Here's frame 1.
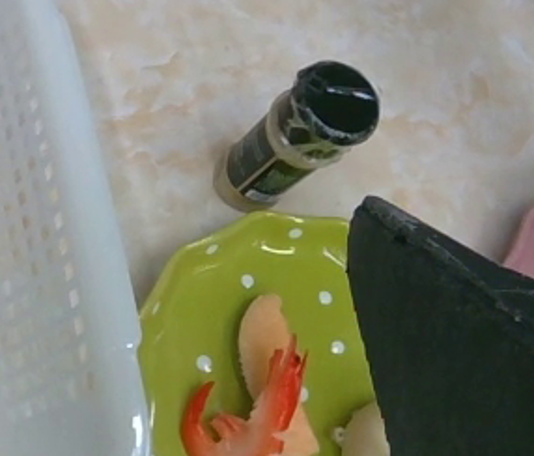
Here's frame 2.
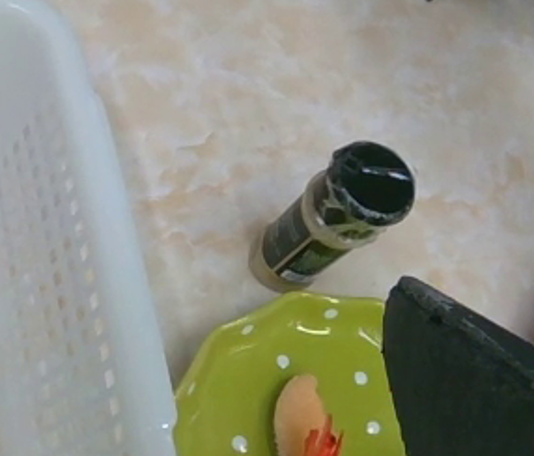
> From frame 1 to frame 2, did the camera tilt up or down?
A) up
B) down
A
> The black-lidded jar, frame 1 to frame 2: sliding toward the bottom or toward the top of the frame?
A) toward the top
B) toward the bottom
B
